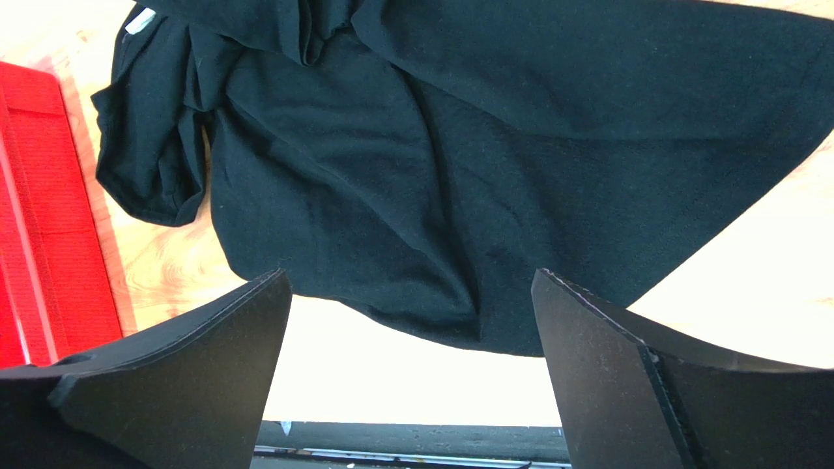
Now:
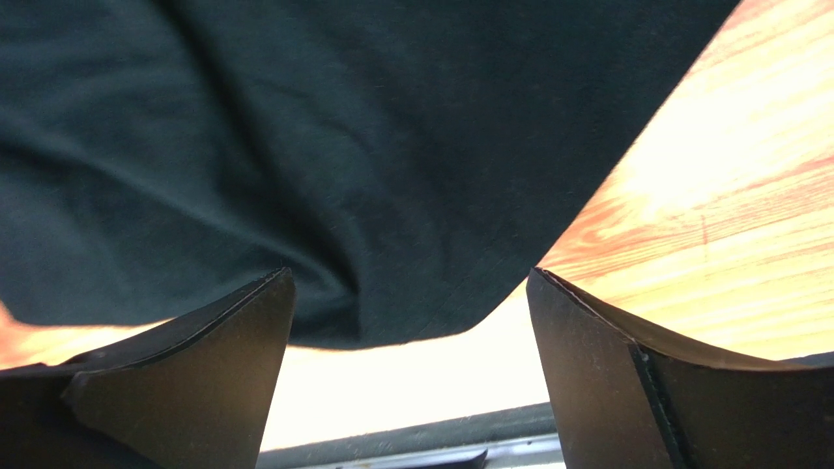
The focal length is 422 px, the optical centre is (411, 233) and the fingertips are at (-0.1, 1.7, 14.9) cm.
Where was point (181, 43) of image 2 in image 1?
[425, 136]
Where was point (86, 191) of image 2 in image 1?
[319, 200]
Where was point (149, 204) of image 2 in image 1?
[357, 220]
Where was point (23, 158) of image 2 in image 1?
[288, 171]
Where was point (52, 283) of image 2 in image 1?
[273, 252]
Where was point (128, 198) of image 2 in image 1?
[343, 212]
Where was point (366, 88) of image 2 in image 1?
[531, 190]
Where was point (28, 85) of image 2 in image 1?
[316, 133]
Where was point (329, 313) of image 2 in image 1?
[454, 322]
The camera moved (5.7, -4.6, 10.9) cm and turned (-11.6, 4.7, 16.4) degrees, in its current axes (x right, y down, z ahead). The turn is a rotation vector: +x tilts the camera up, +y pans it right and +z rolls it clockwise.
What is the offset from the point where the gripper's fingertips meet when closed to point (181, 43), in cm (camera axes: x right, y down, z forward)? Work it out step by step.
Same point in image 1: (425, 136)
Lens distortion: small
With the camera's turn undone = (425, 136) rotated by (11.6, -4.7, -16.4) degrees = (348, 46)
Disparity in x = 348 − 181 = 167 px
Pixels from centre = 348 − 411 = -63 px
Depth = (focal length × move right − pixels from centre × move ahead) / disparity = (422 × 5.7 − (-63) × 10.9) / 167 = (2405.4 − (-686.7)) / 167 = 3092.1 / 167 = 18.5 cm
Right of the camera ≈ -10.2 cm
Down from the camera ≈ -8.5 cm
Offset = (right, down, depth) − fingertips = (-10.2, -8.5, 18.5) − (-0.1, 1.7, 14.9) = (-10.1, -10.2, 3.6) cm
Between the fingers? no
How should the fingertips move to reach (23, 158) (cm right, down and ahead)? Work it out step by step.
Same point in image 1: (288, 171)
Lens distortion: small
With the camera's turn undone = (288, 171) rotated by (11.6, -4.7, -16.4) degrees = (217, 124)
Disparity in x = 217 − 23 = 194 px
Pixels from centre = 217 − 411 = -194 px
Depth = (focal length × move right − pixels from centre × move ahead) / disparity = (422 × 5.7 − (-194) × 10.9) / 194 = (2405.4 − (-2114.6)) / 194 = 4520 / 194 = 23.3 cm
Right of the camera ≈ -21.8 cm
Down from the camera ≈ -4.2 cm
Offset = (right, down, depth) − fingertips = (-21.8, -4.2, 23.3) − (-0.1, 1.7, 14.9) = (-21.7, -5.9, 8.4) cm
Between the fingers? no
